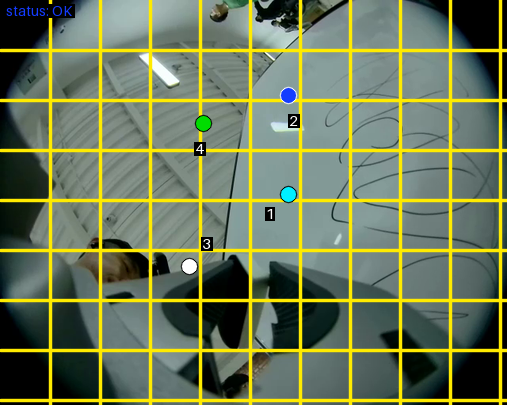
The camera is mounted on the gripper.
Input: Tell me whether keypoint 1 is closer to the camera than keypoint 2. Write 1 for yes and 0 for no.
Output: 1
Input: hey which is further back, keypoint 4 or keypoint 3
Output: keypoint 4
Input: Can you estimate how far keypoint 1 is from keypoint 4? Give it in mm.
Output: 2088
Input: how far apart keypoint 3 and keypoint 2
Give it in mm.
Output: 1919
